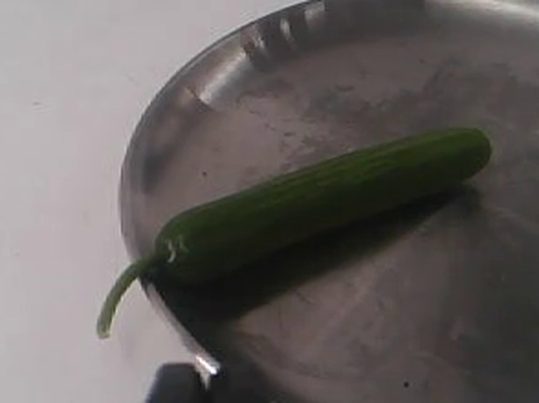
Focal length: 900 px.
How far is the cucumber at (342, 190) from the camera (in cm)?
32.9
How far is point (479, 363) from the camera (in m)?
0.272
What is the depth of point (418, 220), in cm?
32.0
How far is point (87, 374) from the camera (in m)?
0.285
